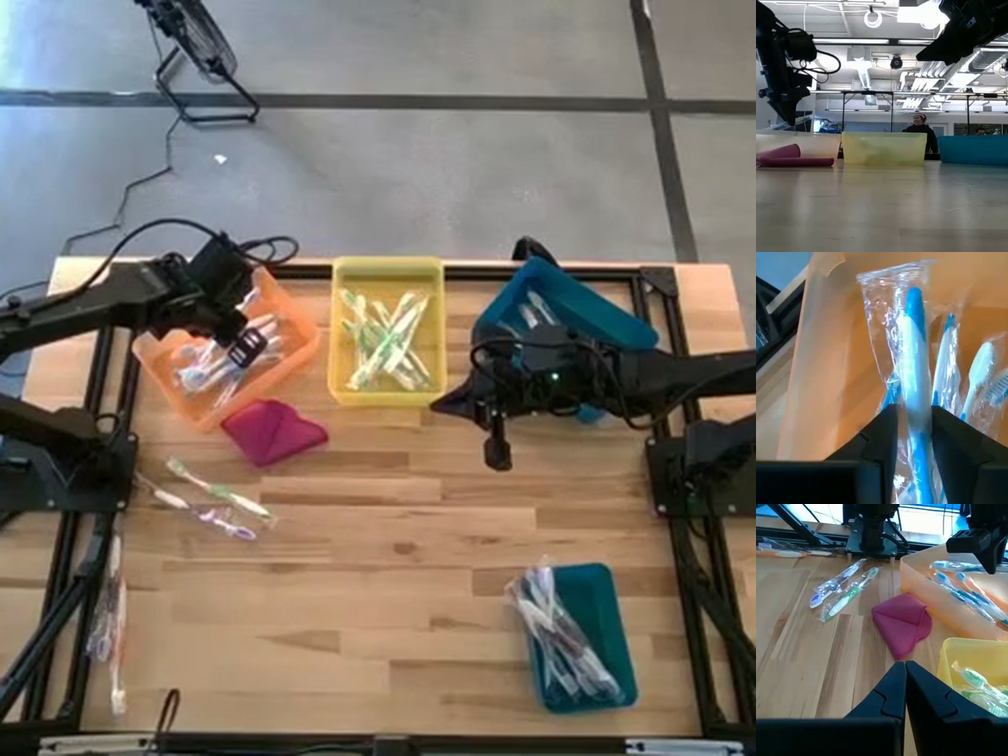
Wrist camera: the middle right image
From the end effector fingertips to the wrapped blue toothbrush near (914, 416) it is 0.014 metres.
